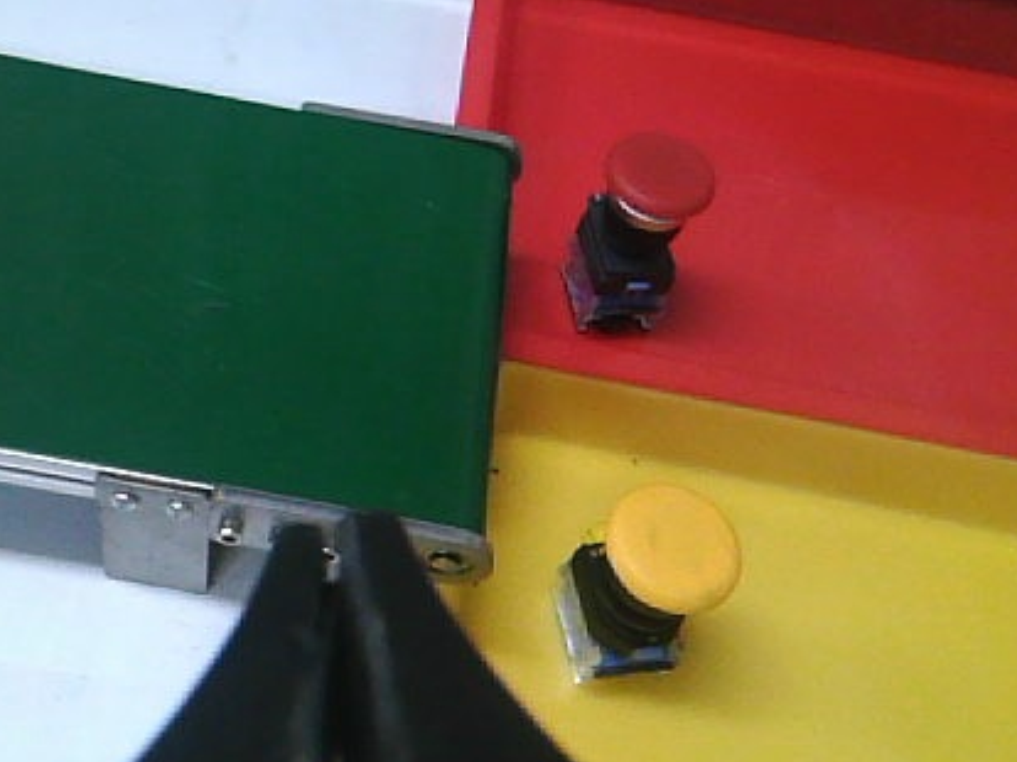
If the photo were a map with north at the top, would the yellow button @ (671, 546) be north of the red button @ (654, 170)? no
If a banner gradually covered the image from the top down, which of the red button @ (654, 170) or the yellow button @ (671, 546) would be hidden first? the red button
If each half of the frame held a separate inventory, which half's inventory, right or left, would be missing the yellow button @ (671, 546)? left
